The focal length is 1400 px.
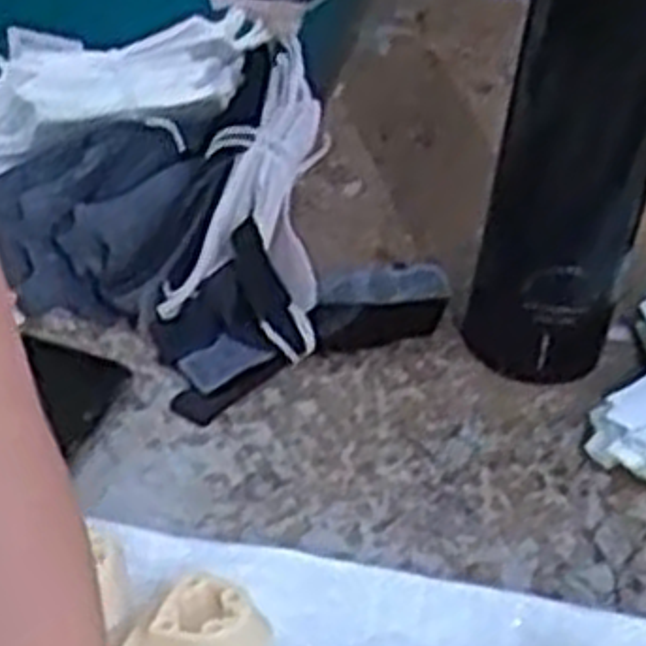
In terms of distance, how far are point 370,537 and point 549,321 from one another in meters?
0.136

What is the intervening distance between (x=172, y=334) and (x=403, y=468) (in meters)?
0.120

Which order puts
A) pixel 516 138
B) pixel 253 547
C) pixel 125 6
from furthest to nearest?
pixel 125 6 → pixel 516 138 → pixel 253 547

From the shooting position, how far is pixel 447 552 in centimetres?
53.5

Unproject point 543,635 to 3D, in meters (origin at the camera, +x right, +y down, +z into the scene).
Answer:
(0.079, 0.112, 0.494)

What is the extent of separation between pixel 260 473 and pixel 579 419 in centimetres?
14.4

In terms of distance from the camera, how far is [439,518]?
0.556m

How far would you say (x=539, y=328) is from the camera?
616mm

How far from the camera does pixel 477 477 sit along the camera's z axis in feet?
1.889

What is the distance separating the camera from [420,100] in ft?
2.660

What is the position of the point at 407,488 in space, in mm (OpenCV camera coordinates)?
(35, 68, 567)

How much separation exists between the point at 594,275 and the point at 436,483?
0.109 meters

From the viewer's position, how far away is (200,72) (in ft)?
2.174

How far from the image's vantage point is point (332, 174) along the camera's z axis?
760 mm

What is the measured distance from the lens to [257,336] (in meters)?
0.611

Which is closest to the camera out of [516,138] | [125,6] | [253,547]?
[253,547]

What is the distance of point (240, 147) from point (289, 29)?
3.36 inches

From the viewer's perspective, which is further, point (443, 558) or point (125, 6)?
point (125, 6)

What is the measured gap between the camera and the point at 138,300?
61.3cm

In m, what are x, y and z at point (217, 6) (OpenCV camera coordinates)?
(-0.051, -0.150, 0.690)

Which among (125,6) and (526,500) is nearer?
(526,500)

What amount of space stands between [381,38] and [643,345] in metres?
0.299
